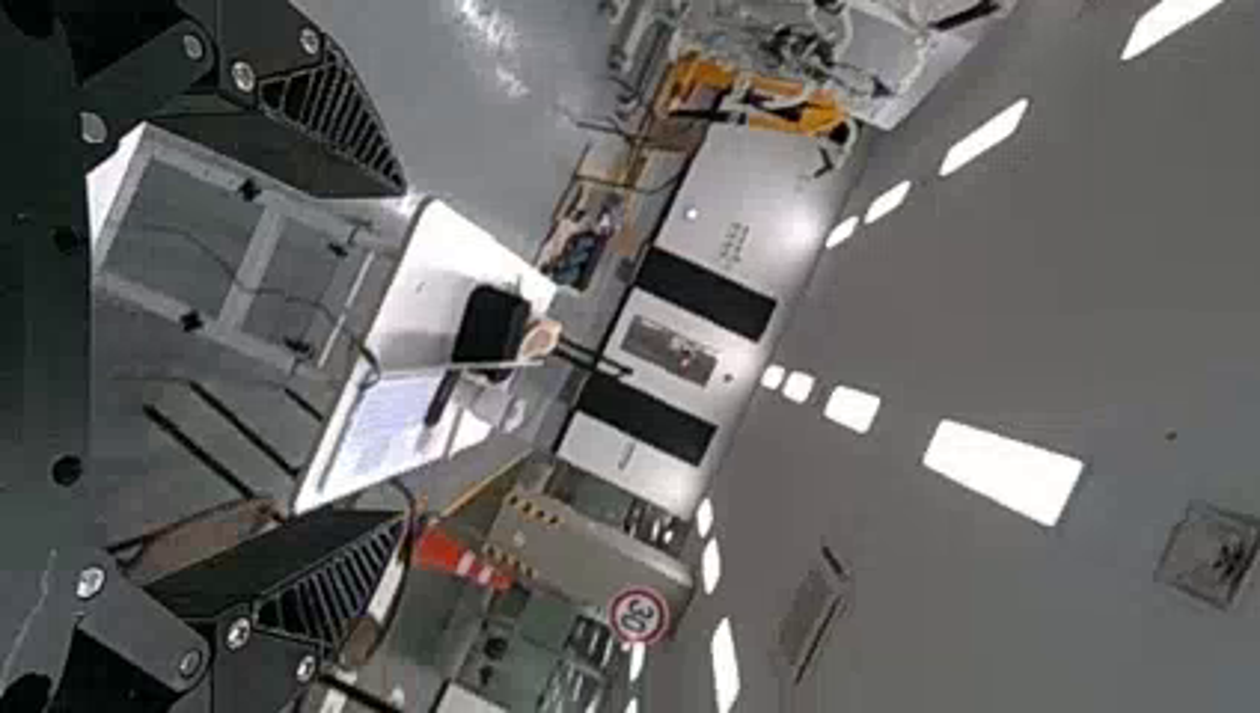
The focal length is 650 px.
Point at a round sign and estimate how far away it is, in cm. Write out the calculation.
Position in the image: (640, 613)
Edges: (618, 594), (658, 634)
Apparent span = √((658 - 618)² + (634 - 594)²) = 57 px
Real span ≈ 42.1 cm
Depth = focal length · real span / apparent span = 650 · 42.1 / 57 = 480.1 cm
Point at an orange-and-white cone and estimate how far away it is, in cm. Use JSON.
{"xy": [462, 560], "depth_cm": 460.7}
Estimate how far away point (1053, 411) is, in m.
2.642
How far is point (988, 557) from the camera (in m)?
2.607
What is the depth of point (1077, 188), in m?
3.321
